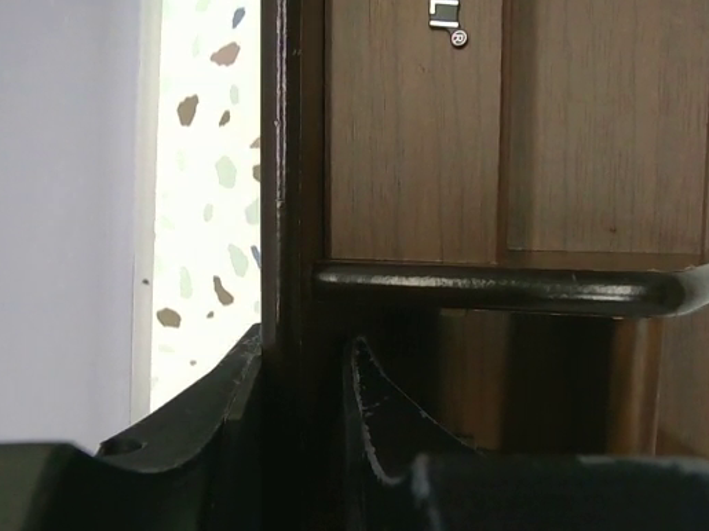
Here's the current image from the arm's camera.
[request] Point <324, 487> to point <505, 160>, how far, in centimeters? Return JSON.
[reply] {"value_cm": 8.2}
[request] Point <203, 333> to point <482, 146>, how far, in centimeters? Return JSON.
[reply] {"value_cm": 25.1}
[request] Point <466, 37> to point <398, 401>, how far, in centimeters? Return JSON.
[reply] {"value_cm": 7.5}
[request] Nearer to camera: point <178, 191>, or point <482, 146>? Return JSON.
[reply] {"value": "point <482, 146>"}
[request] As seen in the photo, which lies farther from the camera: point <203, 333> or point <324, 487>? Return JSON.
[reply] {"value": "point <203, 333>"}
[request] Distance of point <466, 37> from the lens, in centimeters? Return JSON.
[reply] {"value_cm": 11.1}
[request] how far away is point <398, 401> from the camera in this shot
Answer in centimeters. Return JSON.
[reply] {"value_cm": 9.5}
